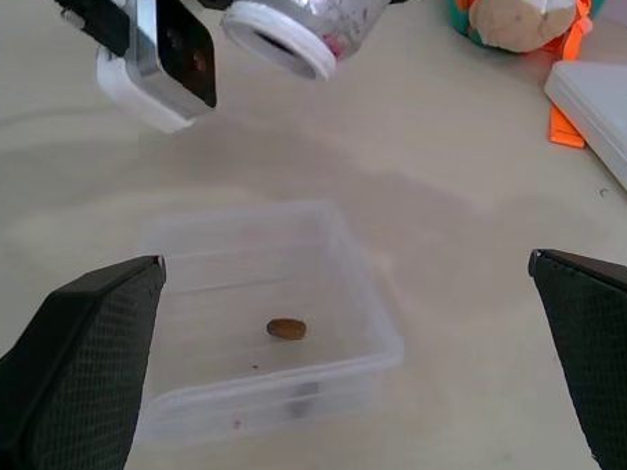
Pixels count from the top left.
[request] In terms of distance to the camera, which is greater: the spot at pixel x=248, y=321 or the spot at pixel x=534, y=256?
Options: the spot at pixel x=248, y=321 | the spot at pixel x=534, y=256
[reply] the spot at pixel x=248, y=321
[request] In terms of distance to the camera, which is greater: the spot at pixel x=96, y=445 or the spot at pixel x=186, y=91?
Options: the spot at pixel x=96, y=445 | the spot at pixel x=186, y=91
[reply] the spot at pixel x=186, y=91
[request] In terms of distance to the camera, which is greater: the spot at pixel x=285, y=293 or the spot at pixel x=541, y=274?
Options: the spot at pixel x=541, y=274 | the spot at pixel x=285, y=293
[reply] the spot at pixel x=285, y=293
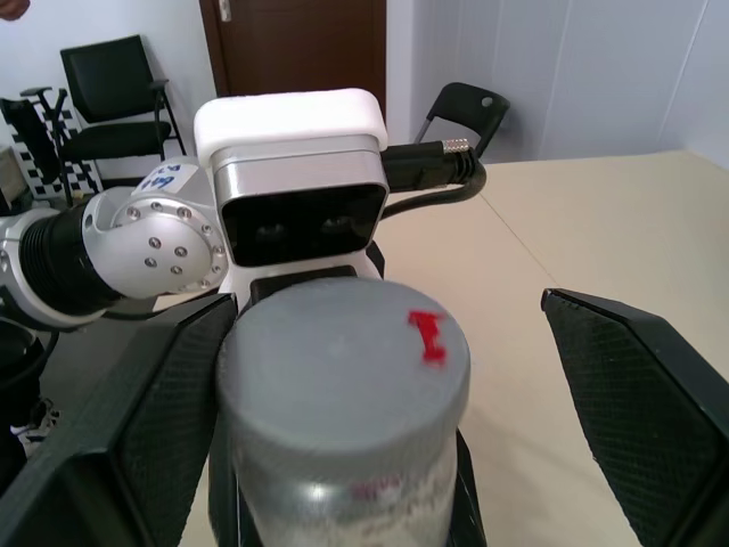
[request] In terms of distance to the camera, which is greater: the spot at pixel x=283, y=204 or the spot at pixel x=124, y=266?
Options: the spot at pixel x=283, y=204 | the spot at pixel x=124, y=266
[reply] the spot at pixel x=124, y=266
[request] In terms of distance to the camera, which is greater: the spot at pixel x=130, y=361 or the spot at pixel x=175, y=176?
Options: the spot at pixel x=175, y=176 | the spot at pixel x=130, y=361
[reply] the spot at pixel x=175, y=176
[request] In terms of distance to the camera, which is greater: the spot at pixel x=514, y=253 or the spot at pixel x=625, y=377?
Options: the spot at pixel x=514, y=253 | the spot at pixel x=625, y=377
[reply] the spot at pixel x=514, y=253
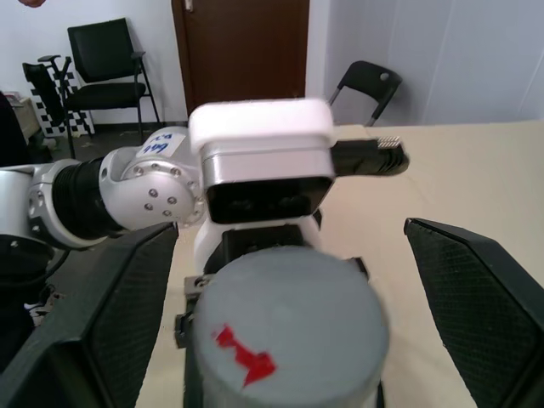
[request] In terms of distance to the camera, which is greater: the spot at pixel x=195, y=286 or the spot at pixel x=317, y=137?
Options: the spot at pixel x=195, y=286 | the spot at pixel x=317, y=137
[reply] the spot at pixel x=195, y=286
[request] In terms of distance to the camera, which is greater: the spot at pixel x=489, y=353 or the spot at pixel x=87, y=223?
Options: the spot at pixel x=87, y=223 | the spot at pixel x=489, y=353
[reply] the spot at pixel x=87, y=223
